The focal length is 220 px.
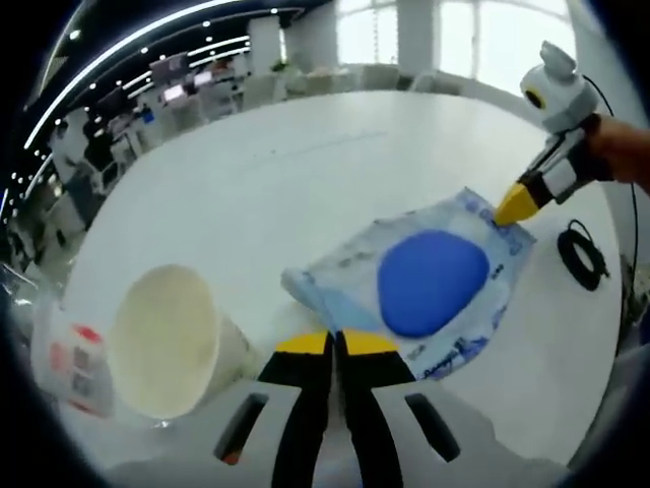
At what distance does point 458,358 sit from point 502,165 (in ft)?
1.29

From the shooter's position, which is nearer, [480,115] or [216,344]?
[216,344]

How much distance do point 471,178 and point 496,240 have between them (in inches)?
5.76

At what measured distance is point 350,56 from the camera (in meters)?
2.79

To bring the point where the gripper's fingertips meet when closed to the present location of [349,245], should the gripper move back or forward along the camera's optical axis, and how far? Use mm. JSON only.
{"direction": "forward", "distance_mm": 48}

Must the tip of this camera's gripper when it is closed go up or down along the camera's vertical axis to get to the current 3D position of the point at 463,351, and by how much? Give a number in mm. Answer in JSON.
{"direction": "down", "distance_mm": 24}

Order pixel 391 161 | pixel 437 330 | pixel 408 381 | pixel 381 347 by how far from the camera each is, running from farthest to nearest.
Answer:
pixel 391 161 → pixel 437 330 → pixel 381 347 → pixel 408 381

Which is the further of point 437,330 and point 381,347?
point 437,330

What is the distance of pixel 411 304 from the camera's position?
5.26 inches

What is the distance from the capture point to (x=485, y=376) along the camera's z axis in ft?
0.32

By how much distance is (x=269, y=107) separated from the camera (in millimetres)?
711

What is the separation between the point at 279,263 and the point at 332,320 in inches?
2.90

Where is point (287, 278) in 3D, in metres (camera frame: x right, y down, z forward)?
(-0.031, 0.026, 0.142)

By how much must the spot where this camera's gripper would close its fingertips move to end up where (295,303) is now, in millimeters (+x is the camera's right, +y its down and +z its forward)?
(-26, -3, 28)

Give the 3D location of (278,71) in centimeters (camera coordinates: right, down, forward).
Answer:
(-81.0, -246.9, 240.7)

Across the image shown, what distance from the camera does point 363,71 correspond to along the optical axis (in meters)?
1.79

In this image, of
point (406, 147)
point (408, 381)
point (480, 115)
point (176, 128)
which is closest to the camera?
point (408, 381)

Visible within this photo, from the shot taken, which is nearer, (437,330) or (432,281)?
(437,330)

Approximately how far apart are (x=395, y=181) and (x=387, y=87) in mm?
2399

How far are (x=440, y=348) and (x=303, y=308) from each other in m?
0.10

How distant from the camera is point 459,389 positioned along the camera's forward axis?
96 millimetres

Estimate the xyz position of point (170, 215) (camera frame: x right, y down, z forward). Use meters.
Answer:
(-0.239, -0.035, 0.248)

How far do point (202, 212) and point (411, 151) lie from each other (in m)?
0.33

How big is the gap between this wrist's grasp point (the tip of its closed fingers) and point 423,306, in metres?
0.06

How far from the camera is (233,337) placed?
8.0cm

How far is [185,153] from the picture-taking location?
0.45 m

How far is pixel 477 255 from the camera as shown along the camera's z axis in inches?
6.25
